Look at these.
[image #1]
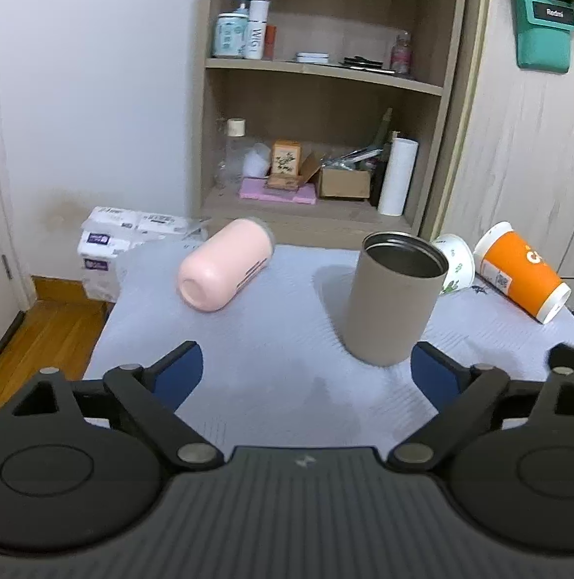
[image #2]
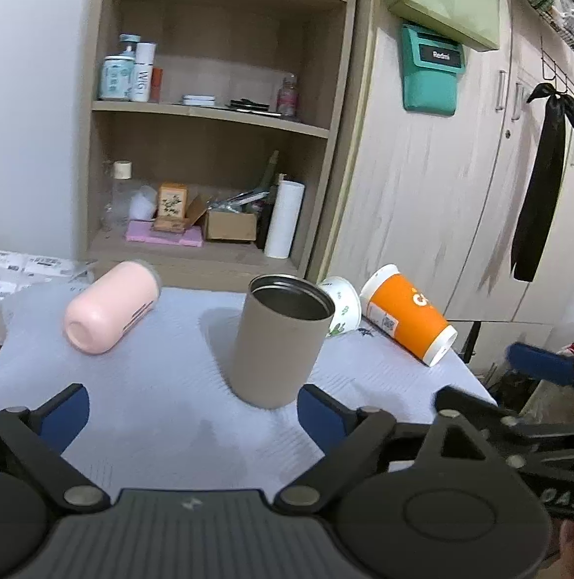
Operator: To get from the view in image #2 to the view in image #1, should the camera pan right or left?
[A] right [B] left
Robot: B
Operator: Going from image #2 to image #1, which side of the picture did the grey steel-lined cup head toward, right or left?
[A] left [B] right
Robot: B
